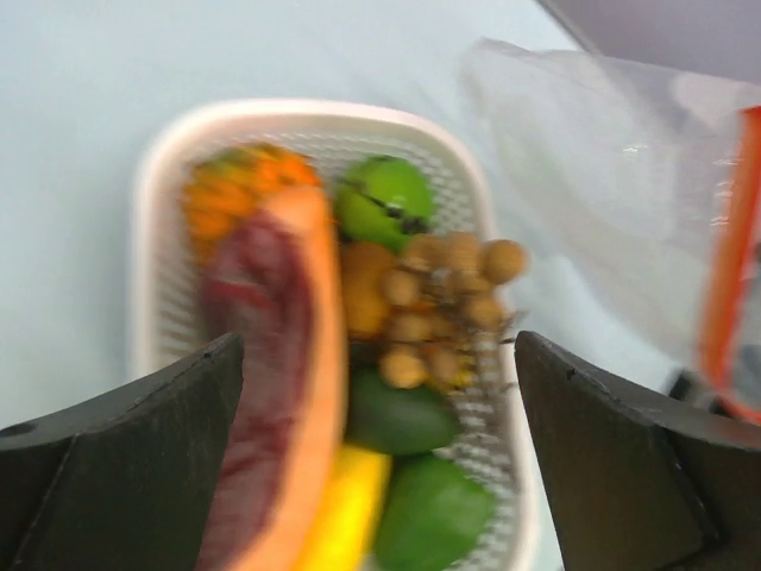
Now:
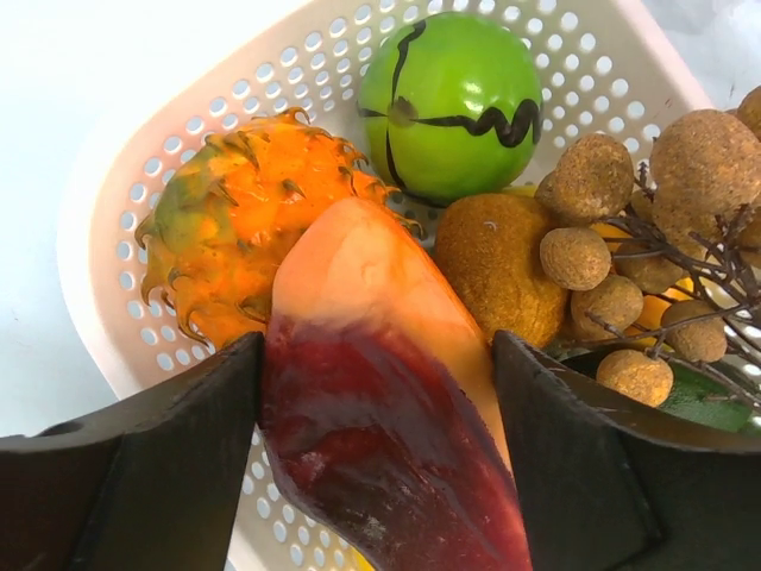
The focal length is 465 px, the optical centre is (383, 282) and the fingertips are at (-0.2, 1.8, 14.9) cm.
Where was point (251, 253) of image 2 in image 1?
[251, 196]
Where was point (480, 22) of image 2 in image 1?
[419, 171]
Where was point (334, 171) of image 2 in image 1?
[310, 188]
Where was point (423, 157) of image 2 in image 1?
[358, 214]
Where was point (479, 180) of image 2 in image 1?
[380, 241]
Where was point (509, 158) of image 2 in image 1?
[400, 239]
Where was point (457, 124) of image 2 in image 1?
[381, 205]
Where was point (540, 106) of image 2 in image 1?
[428, 224]
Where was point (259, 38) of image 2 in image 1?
[309, 117]
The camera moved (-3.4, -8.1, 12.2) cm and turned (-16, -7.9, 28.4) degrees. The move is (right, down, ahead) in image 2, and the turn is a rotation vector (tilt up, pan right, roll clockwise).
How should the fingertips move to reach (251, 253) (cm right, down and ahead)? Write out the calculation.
Same point in image 1: (251, 196)
Lens distortion: small
Without the rotation = (251, 196) rotated by (16, 7.9, -28.4) degrees = (251, 126)
Shift in y = 126 - 253 = -127 px
Pixels from centre = 126 - 282 = -156 px
Depth = (focal length * move down - pixels from centre * move ahead) / shift = (465 * (-8.1) - (-156) * 12.2) / (-127) = (-3766.5 - (-1903.2)) / (-127) = -1863.3 / (-127) = 14.7 cm
Right of the camera = (x - centre x) * depth / focal length = (251 - 383) * 14.7 / 465 = -4.2 cm
Down from the camera = (y - centre y) * depth / focal length = (253 - 282) * 14.7 / 465 = -0.9 cm
Offset = (right, down, depth) - fingertips = (-4.2, -0.9, 14.7) - (-0.2, 1.8, 14.9) = (-4.0, -2.7, -0.2) cm
Between the fingers? no
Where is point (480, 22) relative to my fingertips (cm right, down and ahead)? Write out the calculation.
Same point in image 1: (419, 171)
Lens distortion: small
Without the rotation = (419, 171) rotated by (16, 7.9, -28.4) degrees = (390, 1)
Shift in x = 390 - 480 = -90 px
Pixels from centre = 390 - 383 = 7 px
Depth = (focal length * move right - pixels from centre * move ahead) / shift = (465 * (-3.4) - 7 * 12.2) / (-90) = (-1581 - 85.4) / (-90) = -1666.4 / (-90) = 18.5 cm
Right of the camera = (x - centre x) * depth / focal length = (480 - 383) * 18.5 / 465 = 3.9 cm
Down from the camera = (y - centre y) * depth / focal length = (22 - 282) * 18.5 / 465 = -10.3 cm
Offset = (right, down, depth) - fingertips = (3.9, -10.3, 18.5) - (-0.2, 1.8, 14.9) = (4.1, -12.1, 3.6) cm
Between the fingers? no
